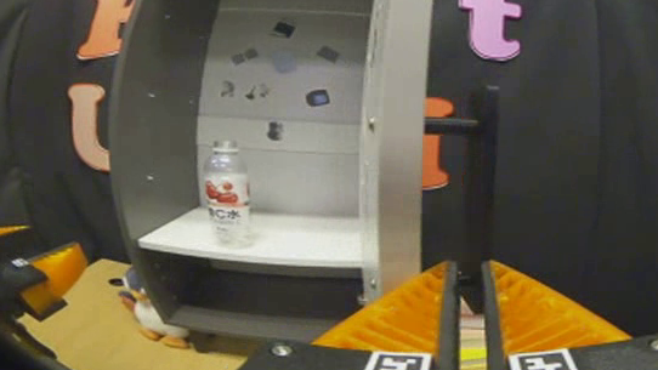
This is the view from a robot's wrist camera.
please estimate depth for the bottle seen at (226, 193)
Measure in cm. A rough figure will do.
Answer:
31
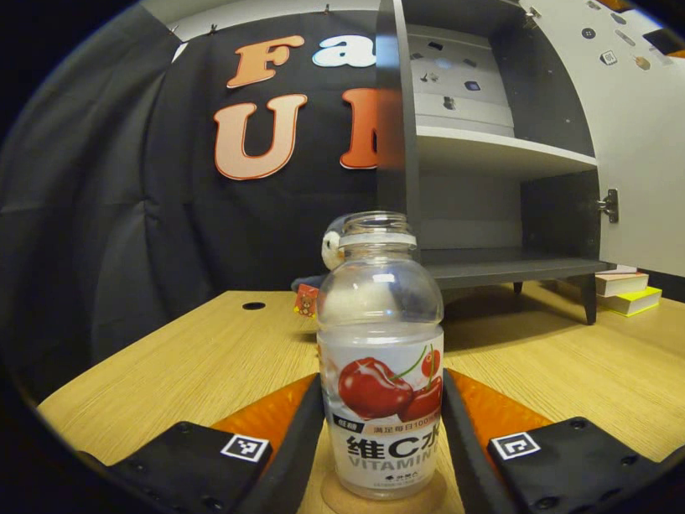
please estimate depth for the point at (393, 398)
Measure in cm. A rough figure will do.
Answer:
10
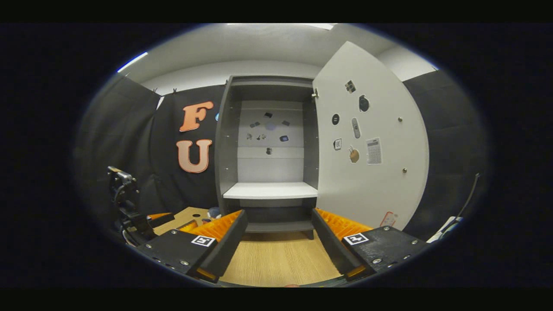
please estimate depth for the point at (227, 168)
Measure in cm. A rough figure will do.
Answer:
34
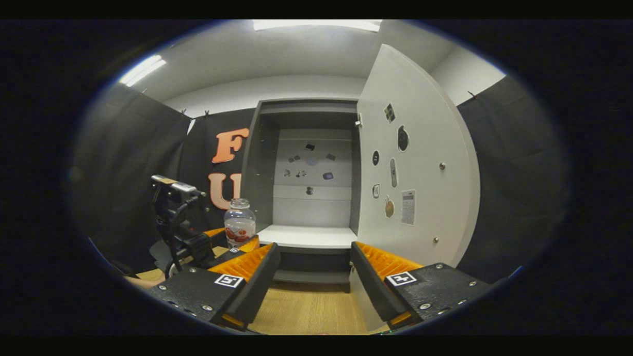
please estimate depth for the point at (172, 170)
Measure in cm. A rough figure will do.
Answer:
62
